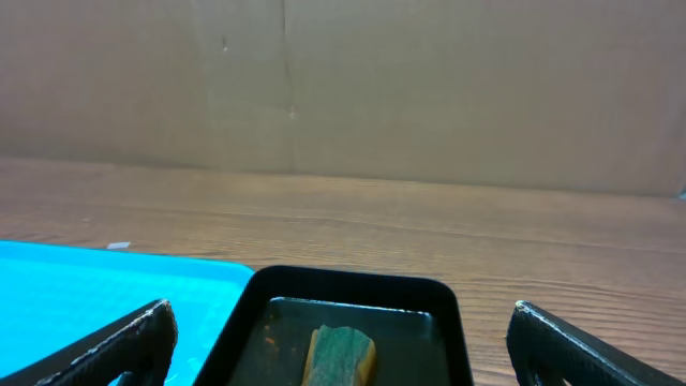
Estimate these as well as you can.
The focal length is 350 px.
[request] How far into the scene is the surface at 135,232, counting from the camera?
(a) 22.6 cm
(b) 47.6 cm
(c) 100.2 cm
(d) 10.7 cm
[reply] b
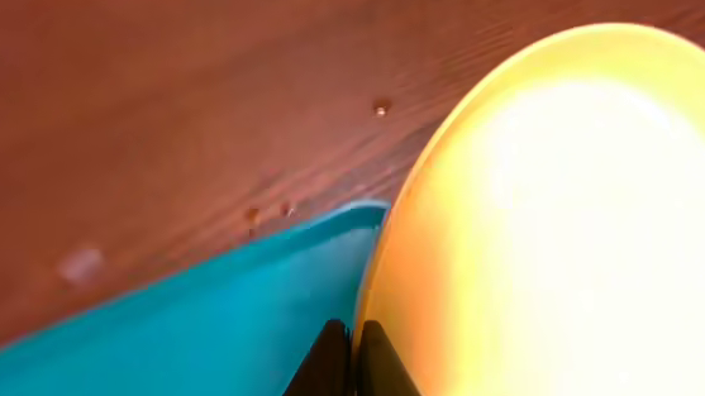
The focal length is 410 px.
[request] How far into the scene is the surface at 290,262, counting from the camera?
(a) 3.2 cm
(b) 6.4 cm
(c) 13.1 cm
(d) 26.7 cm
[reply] d
